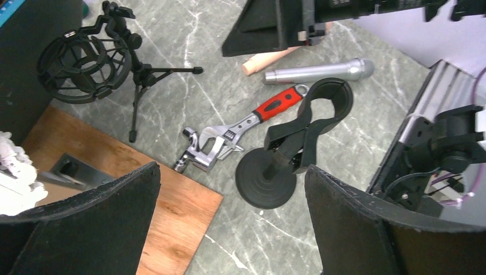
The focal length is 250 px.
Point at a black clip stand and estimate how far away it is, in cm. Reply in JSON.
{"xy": [277, 181], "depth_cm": 43.2}
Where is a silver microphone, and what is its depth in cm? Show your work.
Location: (355, 70)
Opposite edges: (263, 82), (373, 67)
Size in pixels = sqrt((373 - 263)^2 + (82 - 67)^2) = 111 px
Actual size ≈ 23.9 cm
Distance = focal length * actual size / size in pixels = 250 * 23.9 / 111 = 53.8 cm
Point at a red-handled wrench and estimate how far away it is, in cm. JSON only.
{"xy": [286, 99], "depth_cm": 49.2}
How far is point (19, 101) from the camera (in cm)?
30.9
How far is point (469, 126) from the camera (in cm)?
35.5
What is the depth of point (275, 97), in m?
0.492
